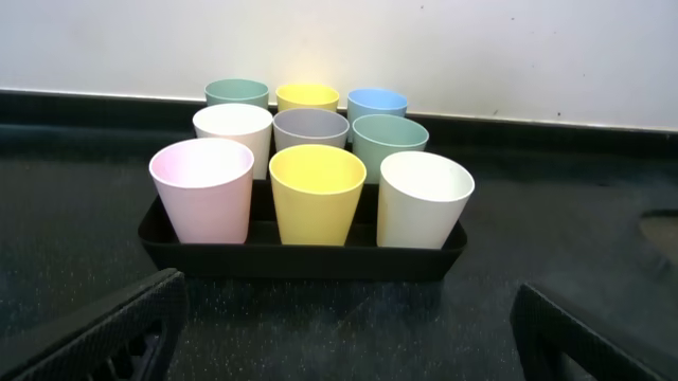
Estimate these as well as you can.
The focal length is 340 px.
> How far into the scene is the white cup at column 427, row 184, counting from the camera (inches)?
12.0 inches.
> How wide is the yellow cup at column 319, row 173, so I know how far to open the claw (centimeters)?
6.4 centimeters.
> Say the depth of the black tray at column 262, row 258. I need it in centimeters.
26.4 centimeters.
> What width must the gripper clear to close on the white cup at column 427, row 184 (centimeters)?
6.3 centimeters.
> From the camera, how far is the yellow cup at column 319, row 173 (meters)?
0.300 meters.
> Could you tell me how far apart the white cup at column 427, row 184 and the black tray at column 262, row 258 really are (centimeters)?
15.5 centimeters.
